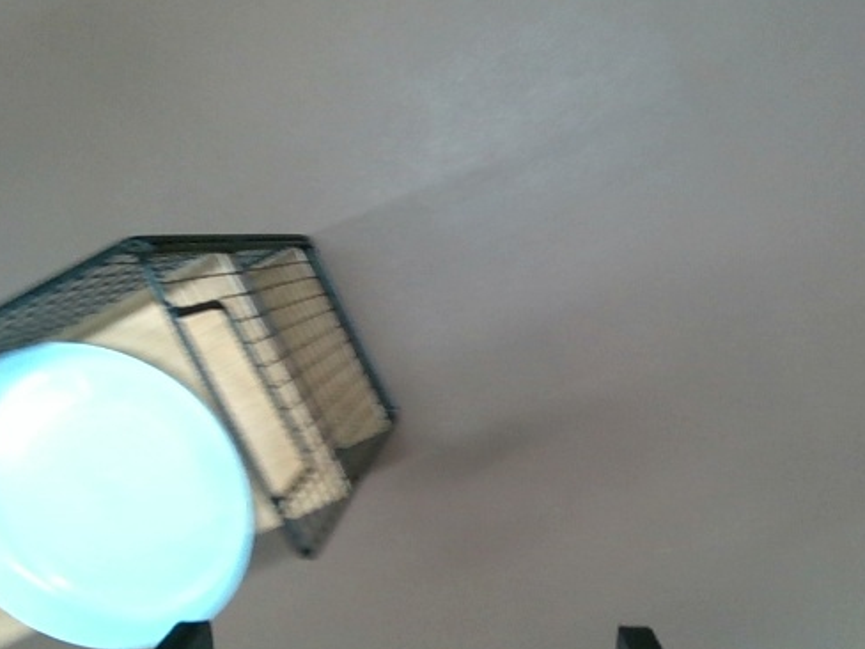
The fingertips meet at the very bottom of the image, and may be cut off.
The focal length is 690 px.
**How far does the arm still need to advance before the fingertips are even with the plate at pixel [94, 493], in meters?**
Roughly 0.235 m ahead of the tips.

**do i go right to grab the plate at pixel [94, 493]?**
no

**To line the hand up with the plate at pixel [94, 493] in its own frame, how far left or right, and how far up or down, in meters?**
It's 0.205 m left and 0.025 m down in the gripper's frame.

